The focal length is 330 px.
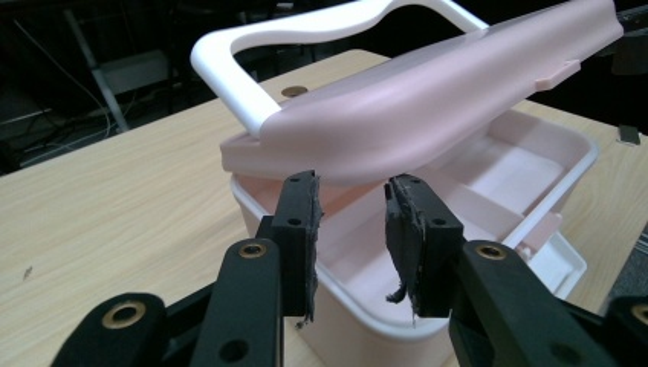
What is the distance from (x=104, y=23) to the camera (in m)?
1.62

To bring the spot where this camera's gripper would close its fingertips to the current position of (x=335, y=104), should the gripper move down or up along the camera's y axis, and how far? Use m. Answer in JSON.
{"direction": "up", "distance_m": 0.037}

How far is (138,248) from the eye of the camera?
13.57 inches

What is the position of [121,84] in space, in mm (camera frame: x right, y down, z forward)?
(-955, -466, 1553)

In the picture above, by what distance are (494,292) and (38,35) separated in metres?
1.99

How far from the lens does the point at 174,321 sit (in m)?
0.06

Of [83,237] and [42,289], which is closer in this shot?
[42,289]

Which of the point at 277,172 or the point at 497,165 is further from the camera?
the point at 497,165

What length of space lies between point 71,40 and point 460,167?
1.87 meters

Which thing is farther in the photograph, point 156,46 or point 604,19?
point 156,46

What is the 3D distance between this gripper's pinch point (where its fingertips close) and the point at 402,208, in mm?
28

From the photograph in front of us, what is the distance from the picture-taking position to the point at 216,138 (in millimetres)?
507

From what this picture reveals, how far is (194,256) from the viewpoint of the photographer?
334 millimetres

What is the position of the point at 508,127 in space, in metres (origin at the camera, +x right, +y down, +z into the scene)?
(0.152, -0.046, 0.273)

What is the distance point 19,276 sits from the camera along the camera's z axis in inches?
12.82

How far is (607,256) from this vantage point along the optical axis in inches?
12.32

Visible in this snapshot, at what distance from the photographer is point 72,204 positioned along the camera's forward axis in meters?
0.40

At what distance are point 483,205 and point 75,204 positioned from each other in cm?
45.1

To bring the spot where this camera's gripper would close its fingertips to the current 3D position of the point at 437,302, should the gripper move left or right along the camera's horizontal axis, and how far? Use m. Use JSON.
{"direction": "right", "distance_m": 0.017}

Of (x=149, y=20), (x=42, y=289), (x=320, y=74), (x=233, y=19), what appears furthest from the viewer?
(x=149, y=20)

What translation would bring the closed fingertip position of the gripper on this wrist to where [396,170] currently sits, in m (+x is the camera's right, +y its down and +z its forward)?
(0.014, -0.012, -0.006)

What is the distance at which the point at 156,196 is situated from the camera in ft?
1.33

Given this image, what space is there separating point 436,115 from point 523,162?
17.5cm

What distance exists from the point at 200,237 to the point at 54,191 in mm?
232

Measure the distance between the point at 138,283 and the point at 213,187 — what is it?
0.14 m

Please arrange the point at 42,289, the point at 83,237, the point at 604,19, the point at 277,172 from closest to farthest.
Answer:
the point at 277,172 < the point at 604,19 < the point at 42,289 < the point at 83,237

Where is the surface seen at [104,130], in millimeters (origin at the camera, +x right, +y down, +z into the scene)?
(-1172, -283, 1761)
